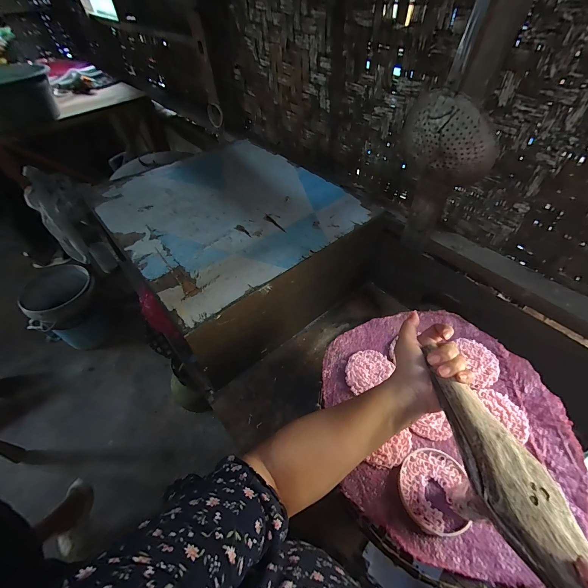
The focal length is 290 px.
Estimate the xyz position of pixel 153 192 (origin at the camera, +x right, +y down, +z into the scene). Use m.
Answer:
(-0.368, -0.267, 0.769)

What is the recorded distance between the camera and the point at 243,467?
0.952ft

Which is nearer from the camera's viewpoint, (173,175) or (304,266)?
(304,266)

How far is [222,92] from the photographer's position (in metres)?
1.155

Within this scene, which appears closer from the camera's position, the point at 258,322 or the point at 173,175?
the point at 258,322

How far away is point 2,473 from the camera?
1.180 meters

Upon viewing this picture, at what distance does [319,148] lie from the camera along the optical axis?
3.281ft

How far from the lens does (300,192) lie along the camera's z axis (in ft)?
2.475

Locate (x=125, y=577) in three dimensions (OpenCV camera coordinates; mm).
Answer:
(-101, 171, 177)

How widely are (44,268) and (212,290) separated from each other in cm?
205.7

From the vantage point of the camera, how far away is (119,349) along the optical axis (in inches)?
63.50

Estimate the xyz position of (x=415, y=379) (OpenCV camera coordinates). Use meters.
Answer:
(0.140, 0.099, 0.340)

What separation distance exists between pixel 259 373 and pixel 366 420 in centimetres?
39.5

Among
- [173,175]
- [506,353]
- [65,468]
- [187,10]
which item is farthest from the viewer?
[65,468]

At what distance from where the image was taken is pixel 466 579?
0.308m

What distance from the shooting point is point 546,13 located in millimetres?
482

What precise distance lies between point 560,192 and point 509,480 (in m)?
0.612

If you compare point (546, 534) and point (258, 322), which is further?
point (258, 322)

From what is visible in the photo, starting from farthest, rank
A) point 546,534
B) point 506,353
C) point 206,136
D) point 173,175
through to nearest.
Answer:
point 206,136 → point 173,175 → point 506,353 → point 546,534

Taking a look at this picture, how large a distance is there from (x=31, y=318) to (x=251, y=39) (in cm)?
146.3

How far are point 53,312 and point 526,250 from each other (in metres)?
1.786

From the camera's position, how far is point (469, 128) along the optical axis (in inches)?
18.81

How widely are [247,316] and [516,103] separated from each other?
0.667m
